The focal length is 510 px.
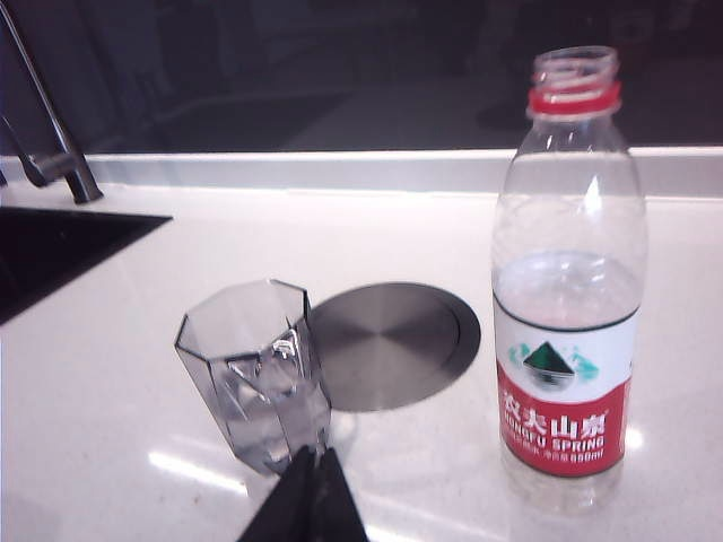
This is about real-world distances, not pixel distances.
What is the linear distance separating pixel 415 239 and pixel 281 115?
0.32m

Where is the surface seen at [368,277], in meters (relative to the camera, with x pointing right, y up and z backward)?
(0.001, -0.008, -0.532)

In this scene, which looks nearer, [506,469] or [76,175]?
[506,469]

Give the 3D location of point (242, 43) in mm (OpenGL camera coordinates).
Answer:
(-179, 322, -734)

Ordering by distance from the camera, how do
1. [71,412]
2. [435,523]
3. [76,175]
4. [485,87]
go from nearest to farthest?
[435,523], [71,412], [485,87], [76,175]

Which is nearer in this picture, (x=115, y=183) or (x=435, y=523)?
(x=435, y=523)

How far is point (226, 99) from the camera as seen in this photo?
79.6cm

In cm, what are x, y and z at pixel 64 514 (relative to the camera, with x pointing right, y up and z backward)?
(-19.7, -15.9, -33.4)

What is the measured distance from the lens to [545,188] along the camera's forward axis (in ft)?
0.64

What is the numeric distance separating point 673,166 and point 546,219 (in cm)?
46.1

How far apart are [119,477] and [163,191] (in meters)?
0.66

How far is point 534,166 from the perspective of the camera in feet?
0.64

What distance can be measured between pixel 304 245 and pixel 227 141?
31.7cm

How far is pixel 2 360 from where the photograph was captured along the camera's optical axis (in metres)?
0.51

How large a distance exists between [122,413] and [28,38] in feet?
2.73

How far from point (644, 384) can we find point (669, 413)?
0.03 m

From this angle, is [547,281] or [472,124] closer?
[547,281]

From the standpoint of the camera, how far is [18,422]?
0.42m

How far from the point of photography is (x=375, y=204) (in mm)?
701

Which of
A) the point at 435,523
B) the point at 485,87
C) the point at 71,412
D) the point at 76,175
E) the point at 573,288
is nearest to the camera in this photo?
the point at 573,288

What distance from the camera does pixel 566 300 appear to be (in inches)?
7.99

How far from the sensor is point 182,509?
0.32 metres

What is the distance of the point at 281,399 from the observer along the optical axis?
0.27 m
